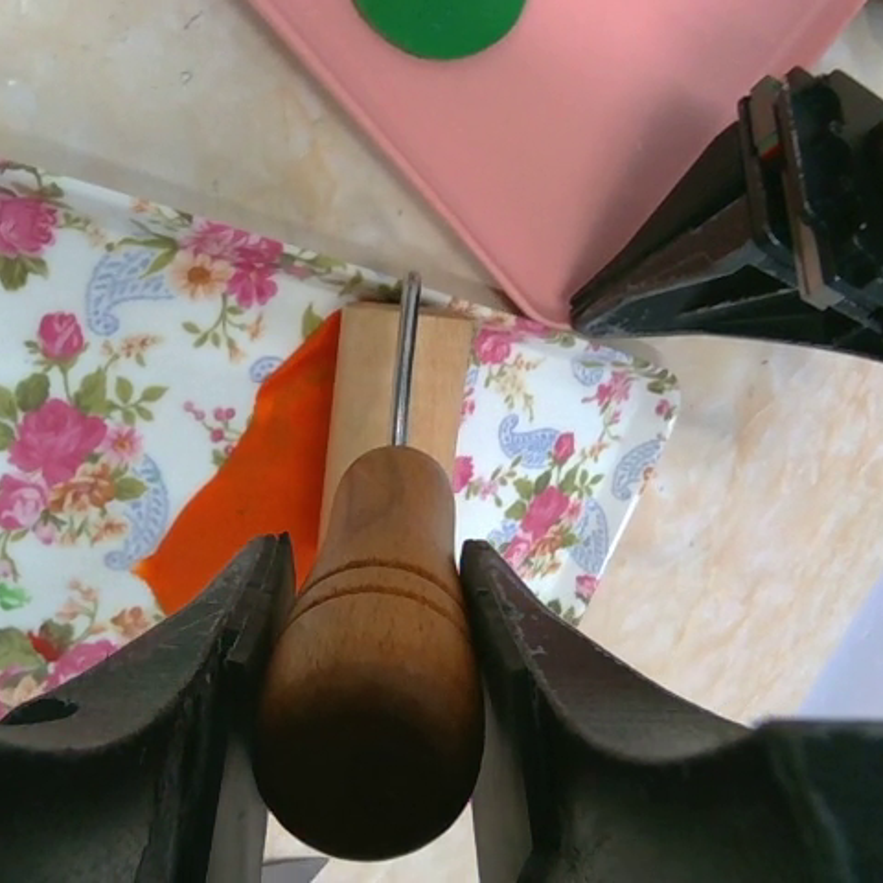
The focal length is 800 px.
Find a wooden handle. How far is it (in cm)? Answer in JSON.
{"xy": [368, 707], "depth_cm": 9.2}
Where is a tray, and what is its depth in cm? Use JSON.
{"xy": [76, 321], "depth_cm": 21.5}
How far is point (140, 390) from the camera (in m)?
0.232
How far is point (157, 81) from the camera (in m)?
0.203
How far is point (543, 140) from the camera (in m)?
0.266
